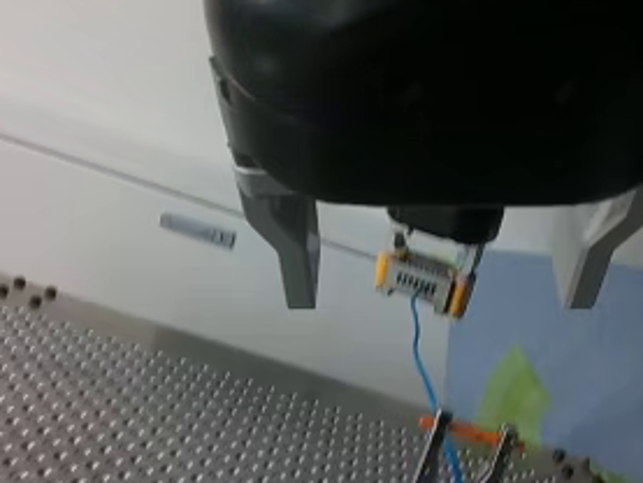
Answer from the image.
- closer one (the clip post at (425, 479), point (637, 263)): The clip post at (425, 479)
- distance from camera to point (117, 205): 112.6 centimeters
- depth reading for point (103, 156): 116.8 centimeters
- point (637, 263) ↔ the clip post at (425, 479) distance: 112.6 centimeters
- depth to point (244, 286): 113.1 centimeters
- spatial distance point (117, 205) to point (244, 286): 23.0 centimeters
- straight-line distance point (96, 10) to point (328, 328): 67.8 centimeters
